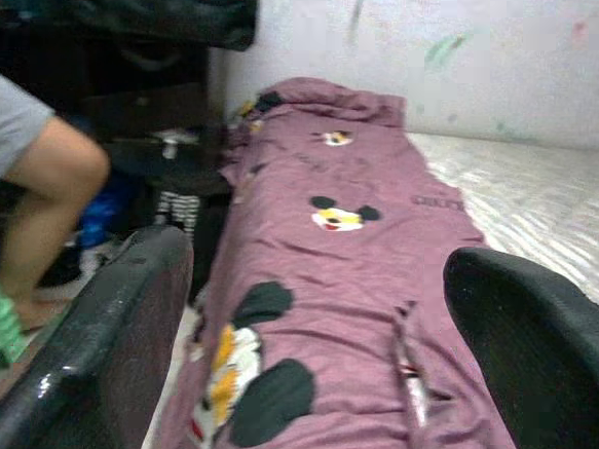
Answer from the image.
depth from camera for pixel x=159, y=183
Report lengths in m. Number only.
1.087

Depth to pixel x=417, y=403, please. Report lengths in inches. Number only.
14.9

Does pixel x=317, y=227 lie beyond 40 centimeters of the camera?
yep

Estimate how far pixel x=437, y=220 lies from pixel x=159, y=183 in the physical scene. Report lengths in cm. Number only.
69.8

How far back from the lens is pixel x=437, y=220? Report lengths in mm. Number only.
812

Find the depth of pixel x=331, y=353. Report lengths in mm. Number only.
461

